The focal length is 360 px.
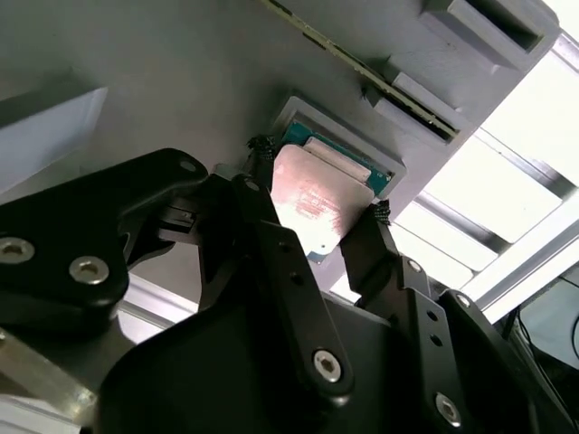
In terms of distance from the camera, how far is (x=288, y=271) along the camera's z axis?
8.0cm

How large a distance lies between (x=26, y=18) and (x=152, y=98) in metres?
0.054

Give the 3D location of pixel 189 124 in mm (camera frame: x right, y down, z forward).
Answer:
(-43, -40, 157)

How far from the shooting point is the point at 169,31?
0.453 ft

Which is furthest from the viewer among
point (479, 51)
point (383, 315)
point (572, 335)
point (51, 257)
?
point (572, 335)

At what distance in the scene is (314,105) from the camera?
0.149 metres

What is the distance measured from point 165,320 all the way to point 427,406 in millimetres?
202

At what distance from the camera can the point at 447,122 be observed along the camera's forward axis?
0.126 metres

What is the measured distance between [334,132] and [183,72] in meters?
0.066

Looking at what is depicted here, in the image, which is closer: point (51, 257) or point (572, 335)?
point (51, 257)

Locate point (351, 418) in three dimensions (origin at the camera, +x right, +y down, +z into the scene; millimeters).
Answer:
(11, 35, 61)

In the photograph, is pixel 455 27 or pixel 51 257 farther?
pixel 455 27

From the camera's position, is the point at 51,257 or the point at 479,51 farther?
the point at 479,51

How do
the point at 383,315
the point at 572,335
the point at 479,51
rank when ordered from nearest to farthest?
1. the point at 383,315
2. the point at 479,51
3. the point at 572,335

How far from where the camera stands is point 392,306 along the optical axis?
101 mm

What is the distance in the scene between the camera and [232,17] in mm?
135

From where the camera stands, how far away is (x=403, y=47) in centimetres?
13.6

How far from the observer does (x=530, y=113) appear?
15.2cm

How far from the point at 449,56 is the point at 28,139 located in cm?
15.4

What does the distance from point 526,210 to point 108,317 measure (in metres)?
0.190

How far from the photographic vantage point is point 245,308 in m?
0.076

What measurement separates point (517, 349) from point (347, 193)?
3.576ft

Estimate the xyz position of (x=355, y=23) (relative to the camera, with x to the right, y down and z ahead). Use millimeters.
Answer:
(25, -72, 133)
